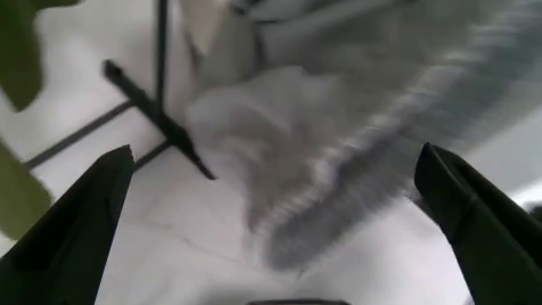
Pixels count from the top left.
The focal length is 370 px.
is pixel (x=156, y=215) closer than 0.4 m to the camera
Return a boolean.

false

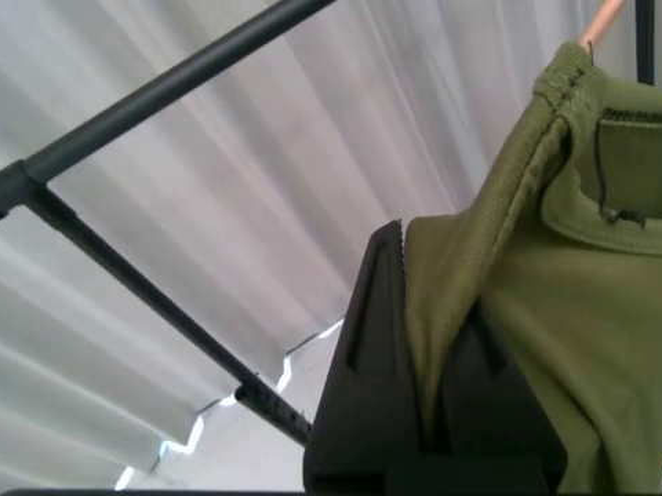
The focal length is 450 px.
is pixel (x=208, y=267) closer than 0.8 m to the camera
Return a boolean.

false

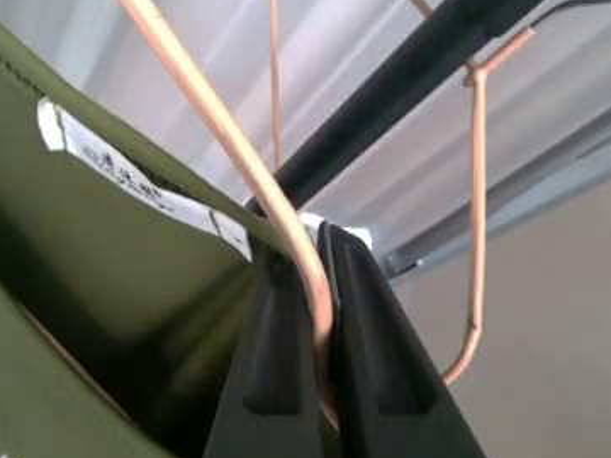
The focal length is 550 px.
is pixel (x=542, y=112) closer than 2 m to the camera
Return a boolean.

true

